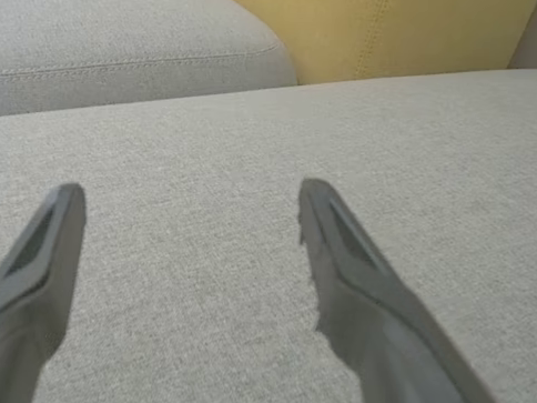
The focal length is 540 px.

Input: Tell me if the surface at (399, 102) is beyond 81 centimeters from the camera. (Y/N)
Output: N
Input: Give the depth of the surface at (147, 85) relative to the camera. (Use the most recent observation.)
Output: approx. 52.9 centimeters
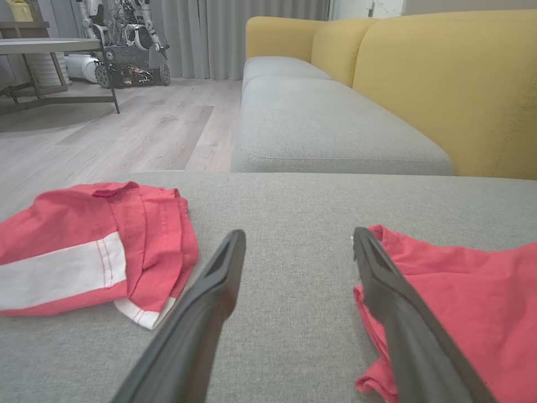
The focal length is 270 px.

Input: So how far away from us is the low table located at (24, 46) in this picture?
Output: approx. 153.0 centimeters
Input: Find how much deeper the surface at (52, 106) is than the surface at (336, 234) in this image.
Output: approx. 189.5 centimeters
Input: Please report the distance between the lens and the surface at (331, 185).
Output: approx. 41.8 centimeters
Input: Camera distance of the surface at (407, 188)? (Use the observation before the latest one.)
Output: approx. 31.7 centimeters
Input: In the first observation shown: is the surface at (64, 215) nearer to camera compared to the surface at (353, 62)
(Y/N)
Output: Y
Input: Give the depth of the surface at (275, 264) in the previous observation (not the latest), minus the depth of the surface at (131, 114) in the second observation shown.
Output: -180.7 centimeters
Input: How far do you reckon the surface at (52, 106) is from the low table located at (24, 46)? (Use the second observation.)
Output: approx. 74.8 centimeters
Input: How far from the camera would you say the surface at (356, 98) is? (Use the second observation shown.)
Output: approx. 105.9 centimeters
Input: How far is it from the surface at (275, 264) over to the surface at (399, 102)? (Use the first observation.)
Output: approx. 24.3 centimeters
